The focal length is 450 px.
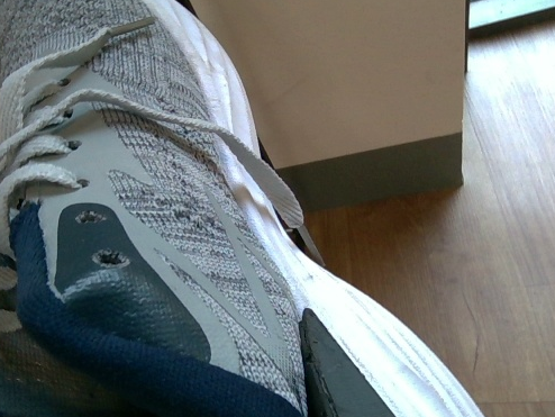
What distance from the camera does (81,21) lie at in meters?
0.14

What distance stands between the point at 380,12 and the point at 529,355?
43.5cm

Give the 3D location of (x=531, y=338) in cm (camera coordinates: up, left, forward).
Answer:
(-16.1, -31.3, 55.8)

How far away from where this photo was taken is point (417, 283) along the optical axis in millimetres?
632

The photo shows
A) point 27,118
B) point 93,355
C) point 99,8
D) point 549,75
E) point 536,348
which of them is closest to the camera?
point 93,355

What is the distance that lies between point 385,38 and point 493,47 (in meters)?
0.50

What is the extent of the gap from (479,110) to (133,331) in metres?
0.81

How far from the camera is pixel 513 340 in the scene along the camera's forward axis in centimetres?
56.2

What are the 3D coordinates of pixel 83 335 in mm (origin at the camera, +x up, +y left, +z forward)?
(-18, 27, 60)

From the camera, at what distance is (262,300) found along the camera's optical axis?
7.9 cm

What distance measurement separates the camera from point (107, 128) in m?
0.10

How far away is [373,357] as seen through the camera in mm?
109

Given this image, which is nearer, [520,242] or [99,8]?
[99,8]

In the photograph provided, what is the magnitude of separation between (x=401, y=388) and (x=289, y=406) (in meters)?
0.05

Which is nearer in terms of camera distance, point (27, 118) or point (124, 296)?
point (124, 296)

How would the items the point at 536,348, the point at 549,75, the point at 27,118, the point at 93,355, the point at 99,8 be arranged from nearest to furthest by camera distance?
the point at 93,355 → the point at 27,118 → the point at 99,8 → the point at 536,348 → the point at 549,75

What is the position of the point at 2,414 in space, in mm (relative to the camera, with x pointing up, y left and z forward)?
(-45, 60, 92)

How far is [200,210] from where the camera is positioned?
0.09m

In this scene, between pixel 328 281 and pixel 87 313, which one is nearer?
pixel 87 313

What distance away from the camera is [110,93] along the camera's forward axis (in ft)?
0.34

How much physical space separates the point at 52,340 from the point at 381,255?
2.103 ft

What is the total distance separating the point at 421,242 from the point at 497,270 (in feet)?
0.34

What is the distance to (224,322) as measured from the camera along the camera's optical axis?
70mm
